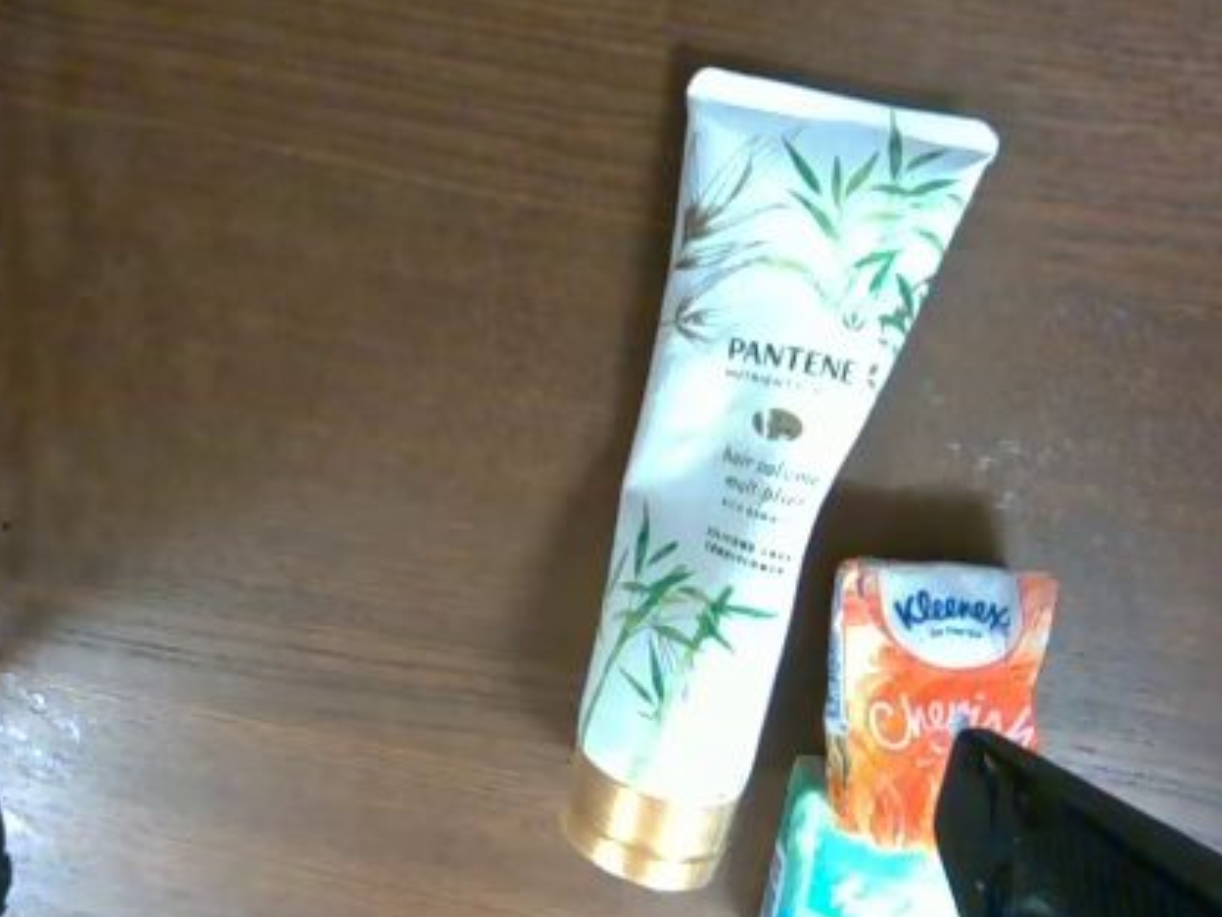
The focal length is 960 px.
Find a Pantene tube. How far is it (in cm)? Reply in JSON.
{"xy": [829, 180], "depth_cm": 23.4}
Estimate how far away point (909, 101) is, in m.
0.247
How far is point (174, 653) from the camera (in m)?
0.314
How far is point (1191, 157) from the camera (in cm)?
24.2
